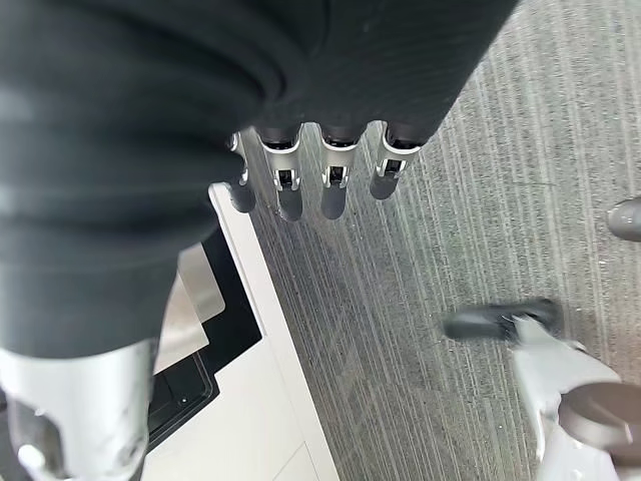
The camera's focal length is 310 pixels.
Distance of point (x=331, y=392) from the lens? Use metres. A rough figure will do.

Approximately 0.98 metres.

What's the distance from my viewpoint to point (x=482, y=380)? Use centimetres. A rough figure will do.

Approximately 69 centimetres.

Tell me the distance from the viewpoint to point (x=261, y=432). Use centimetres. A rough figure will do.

Approximately 90 centimetres.

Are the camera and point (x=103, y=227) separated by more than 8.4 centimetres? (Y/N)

N.

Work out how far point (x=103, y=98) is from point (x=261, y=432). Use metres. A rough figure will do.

Approximately 1.01 metres.

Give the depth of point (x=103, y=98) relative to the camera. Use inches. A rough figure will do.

Approximately 2 inches.

